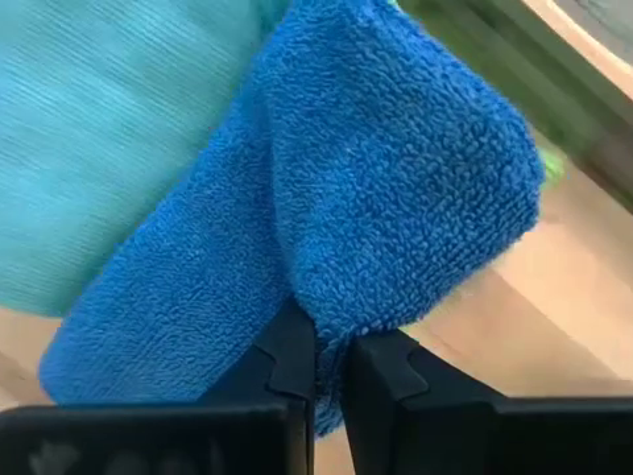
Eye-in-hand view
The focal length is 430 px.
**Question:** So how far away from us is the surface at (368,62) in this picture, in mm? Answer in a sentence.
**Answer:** The depth of the surface at (368,62) is 93 millimeters.

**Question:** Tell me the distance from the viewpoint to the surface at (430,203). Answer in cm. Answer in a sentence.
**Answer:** The surface at (430,203) has a depth from the camera of 9.2 centimeters.

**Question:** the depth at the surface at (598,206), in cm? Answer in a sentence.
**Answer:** The surface at (598,206) appears at a camera distance of 17.1 centimeters.

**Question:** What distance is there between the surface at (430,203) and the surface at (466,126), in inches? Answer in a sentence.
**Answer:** The surface at (466,126) lies at a distance from the surface at (430,203) of about 0.7 inches.

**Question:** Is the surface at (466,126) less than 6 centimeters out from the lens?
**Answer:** No.

